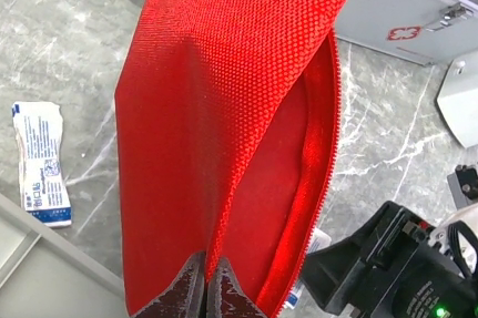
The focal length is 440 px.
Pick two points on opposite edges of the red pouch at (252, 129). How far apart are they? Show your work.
Real size ≈ 8.5 cm
Edges: (117, 102), (335, 146)
Apparent size = √((335 - 117)² + (146 - 102)²) = 222 px
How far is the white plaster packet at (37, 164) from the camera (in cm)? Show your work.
Real size ≈ 2.6 cm
Edges: (18, 166), (59, 162)
Apparent size = √((59 - 18)² + (166 - 162)²) = 41 px
Depth = focal length × real size / apparent size = 440 × 2.6 / 41 = 27.9 cm
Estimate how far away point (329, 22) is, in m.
0.11
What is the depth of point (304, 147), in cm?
17.4
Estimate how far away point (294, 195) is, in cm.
18.1
